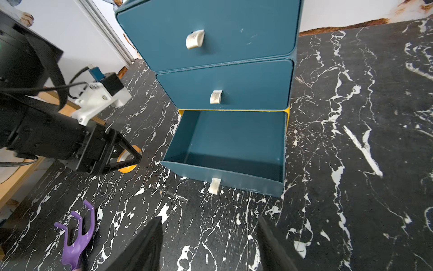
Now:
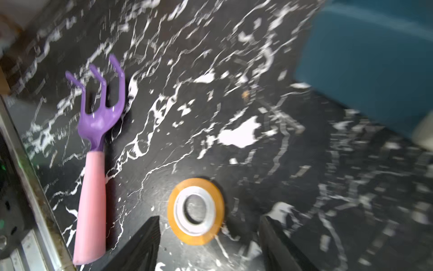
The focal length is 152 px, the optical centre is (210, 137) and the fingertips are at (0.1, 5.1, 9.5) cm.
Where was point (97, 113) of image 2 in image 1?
[76, 242]
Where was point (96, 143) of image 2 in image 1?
[75, 264]
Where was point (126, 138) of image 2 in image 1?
[96, 250]
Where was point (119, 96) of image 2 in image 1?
[91, 223]
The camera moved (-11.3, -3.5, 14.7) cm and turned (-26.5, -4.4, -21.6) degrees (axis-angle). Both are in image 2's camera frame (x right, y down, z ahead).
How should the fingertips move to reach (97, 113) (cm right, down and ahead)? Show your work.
Same point in image 1: (76, 242)
Lens distortion: small
Corrected for the turn = (76, 242) rotated by (26.5, 4.4, 21.6) degrees = (96, 114)
Parallax in x = 96 − 97 = -1 px, too small to triangulate
Depth by eye ≈ 19.4 cm
Right of the camera ≈ -14.4 cm
Down from the camera ≈ -2.8 cm
Offset = (right, down, depth) − fingertips = (-14.4, -2.8, 19.4) − (0.1, 5.1, 9.5) = (-14.5, -7.9, 9.9) cm
Would the fingertips close on that exact spot? no
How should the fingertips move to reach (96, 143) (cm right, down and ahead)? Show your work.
Same point in image 1: (75, 264)
Lens distortion: small, but non-square pixels can throw off triangulation
Depth by eye ≈ 18.0 cm
Right of the camera = (x − centre x) × depth / focal length = (96 − 210) × 18.0 / 152 = -13.5 cm
Down from the camera = (y − centre y) × depth / focal length = (143 − 137) × 18.0 / 152 = 0.7 cm
Offset = (right, down, depth) − fingertips = (-13.5, 0.7, 18.0) − (0.1, 5.1, 9.5) = (-13.6, -4.4, 8.5) cm
Would the fingertips close on that exact spot? no
